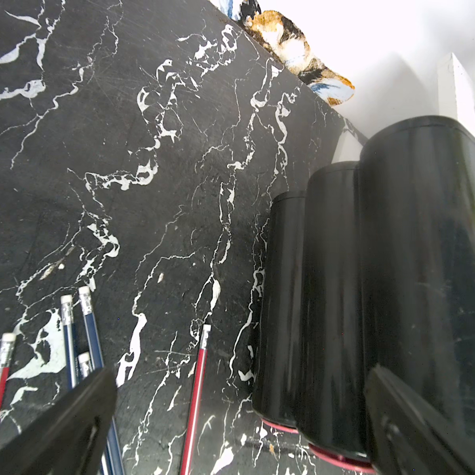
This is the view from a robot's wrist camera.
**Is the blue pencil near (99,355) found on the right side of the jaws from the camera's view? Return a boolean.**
False

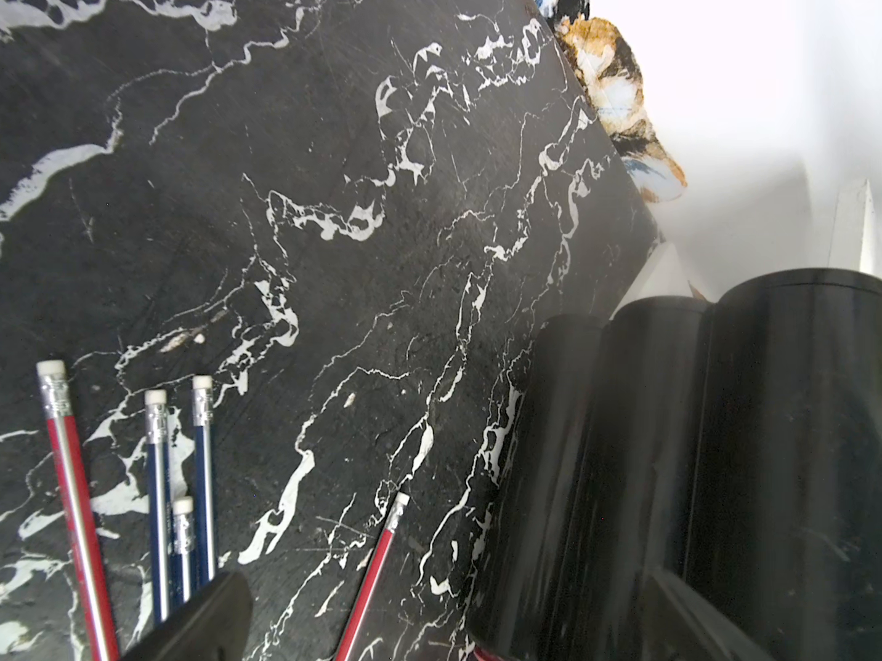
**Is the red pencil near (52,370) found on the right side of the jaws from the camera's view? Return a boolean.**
False

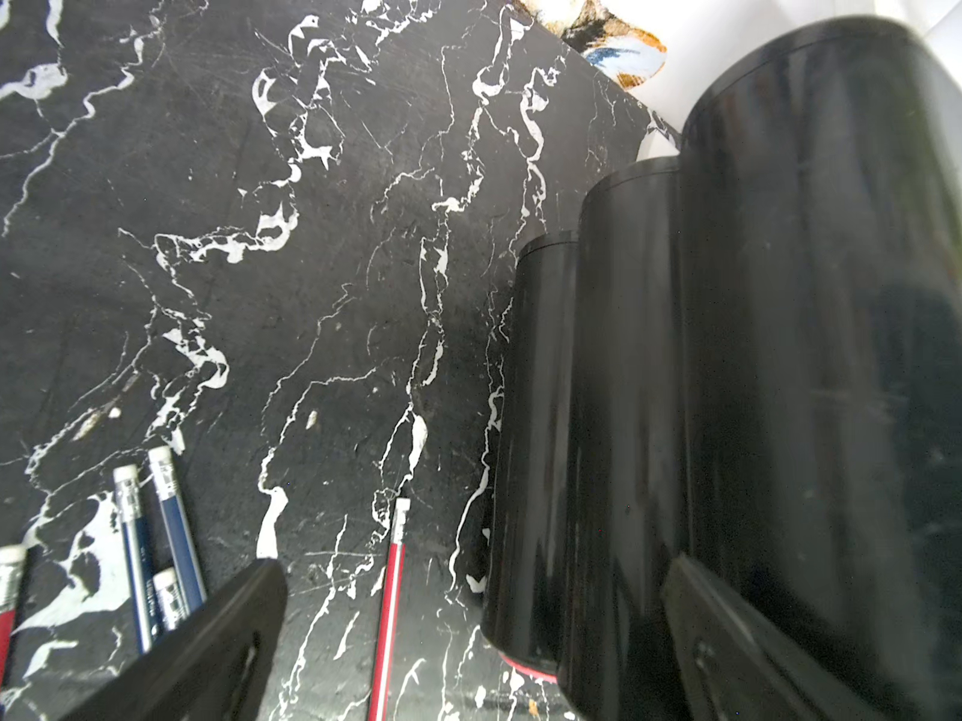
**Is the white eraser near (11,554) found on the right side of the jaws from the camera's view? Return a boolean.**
False

